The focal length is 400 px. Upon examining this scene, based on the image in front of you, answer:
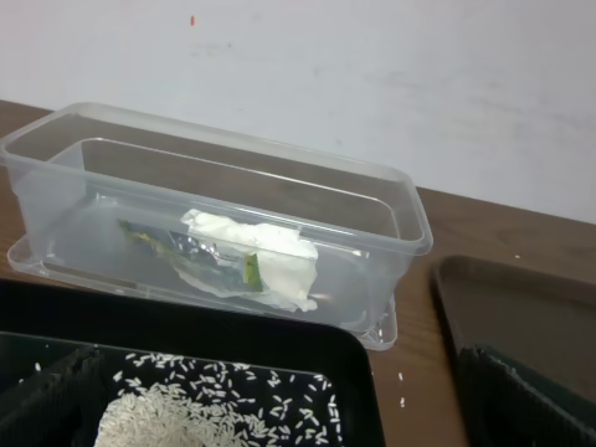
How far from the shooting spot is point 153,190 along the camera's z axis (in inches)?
10.42

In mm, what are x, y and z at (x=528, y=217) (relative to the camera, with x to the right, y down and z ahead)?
(340, -8, 608)

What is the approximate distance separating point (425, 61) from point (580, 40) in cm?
18.7

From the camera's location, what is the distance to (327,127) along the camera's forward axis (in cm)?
58.7

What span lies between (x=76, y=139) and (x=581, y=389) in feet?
1.587

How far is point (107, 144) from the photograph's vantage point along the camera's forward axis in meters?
0.390

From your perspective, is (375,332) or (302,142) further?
(302,142)

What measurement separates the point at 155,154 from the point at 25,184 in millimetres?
140

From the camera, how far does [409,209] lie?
0.343m

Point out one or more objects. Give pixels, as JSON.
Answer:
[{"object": "clear tub", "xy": [49, 204]}]

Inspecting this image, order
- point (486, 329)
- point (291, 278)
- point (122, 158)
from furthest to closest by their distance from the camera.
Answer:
1. point (122, 158)
2. point (486, 329)
3. point (291, 278)

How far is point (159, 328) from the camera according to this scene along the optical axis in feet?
0.894

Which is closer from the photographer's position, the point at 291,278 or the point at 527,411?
the point at 527,411

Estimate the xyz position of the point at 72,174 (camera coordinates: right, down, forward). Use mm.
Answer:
(-150, -33, 261)

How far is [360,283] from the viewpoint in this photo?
0.304 meters

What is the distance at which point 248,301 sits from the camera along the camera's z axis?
32.1 cm

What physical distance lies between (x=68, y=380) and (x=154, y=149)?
1.148ft

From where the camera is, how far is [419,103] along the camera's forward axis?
561 millimetres
